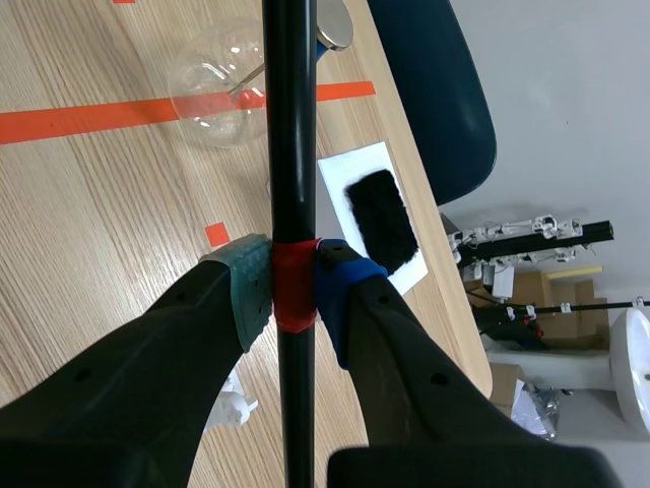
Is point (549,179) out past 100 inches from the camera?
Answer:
Nope.
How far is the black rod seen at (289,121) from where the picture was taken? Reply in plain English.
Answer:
4.1 inches from the camera.
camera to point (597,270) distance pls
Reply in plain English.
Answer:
Roughly 84.6 inches from the viewpoint.
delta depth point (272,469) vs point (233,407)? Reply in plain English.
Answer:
About 3.1 inches further away.
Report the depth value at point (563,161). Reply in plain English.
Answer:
I'd say 60.8 inches.
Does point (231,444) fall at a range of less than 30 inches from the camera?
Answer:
Yep.
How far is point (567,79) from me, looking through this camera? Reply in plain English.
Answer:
49.5 inches from the camera.
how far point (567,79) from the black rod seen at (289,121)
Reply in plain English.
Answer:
I get 57.8 inches.
